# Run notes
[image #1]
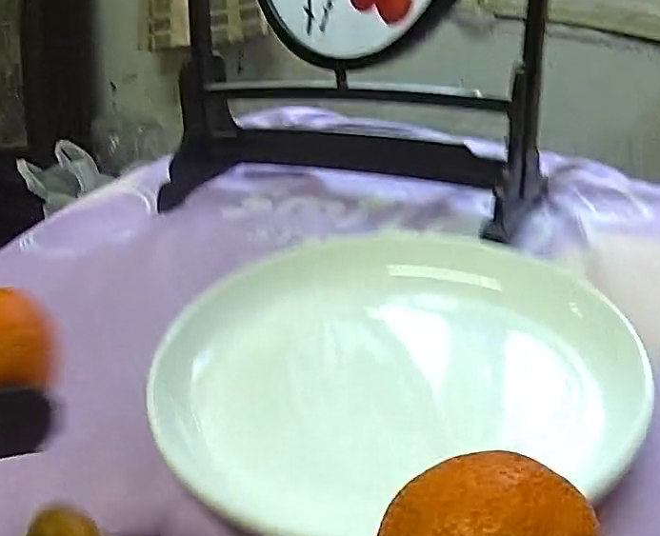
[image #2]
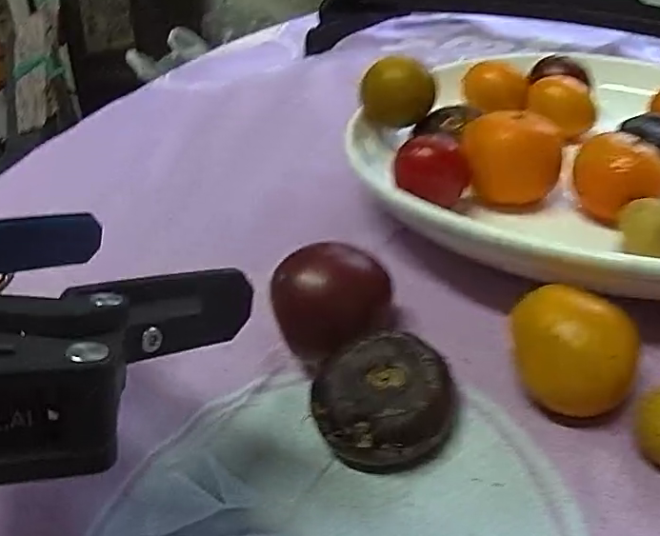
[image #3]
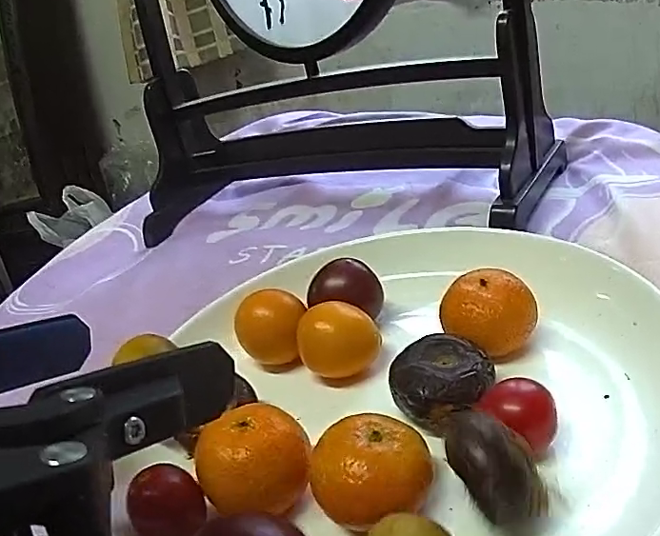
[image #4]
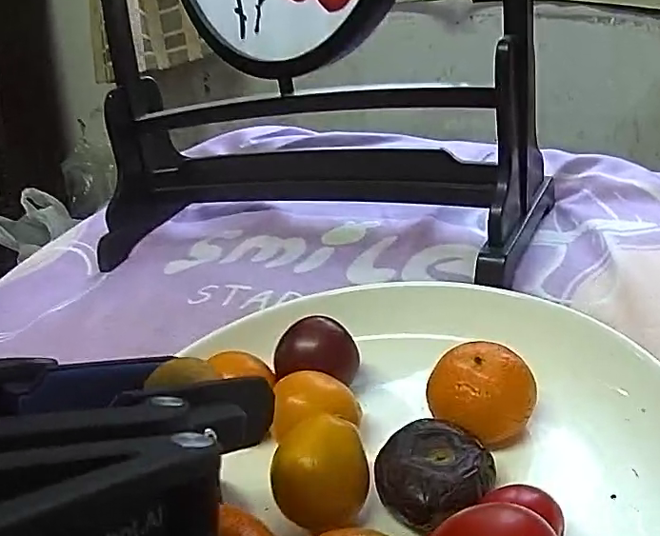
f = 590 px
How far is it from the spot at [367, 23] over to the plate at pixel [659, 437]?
281 millimeters
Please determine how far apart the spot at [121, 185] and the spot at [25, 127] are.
1157 millimeters
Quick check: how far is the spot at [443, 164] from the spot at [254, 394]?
280 millimeters
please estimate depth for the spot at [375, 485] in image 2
160 millimeters
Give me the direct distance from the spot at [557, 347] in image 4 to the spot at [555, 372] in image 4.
12 millimeters
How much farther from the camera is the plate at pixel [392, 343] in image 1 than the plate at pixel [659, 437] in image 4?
150 millimeters
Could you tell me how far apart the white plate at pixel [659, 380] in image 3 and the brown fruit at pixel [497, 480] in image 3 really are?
91 millimeters
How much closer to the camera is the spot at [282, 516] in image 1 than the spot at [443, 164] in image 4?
161 millimeters
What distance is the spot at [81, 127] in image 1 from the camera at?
1602 millimeters
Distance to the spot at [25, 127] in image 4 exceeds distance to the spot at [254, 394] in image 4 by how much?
1263 millimeters
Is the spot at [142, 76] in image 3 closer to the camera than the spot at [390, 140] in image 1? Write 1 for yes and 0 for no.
0
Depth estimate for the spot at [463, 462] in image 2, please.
159 millimeters
